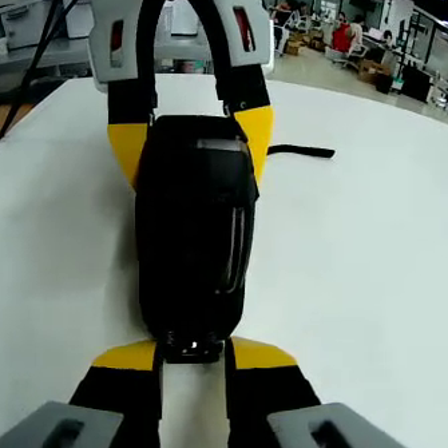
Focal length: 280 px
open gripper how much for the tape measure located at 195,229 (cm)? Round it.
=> 4 centimeters
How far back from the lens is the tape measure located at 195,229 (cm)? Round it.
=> 10 centimeters
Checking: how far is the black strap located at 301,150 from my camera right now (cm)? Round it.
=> 26 centimeters
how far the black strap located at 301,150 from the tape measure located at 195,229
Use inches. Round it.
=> 8 inches
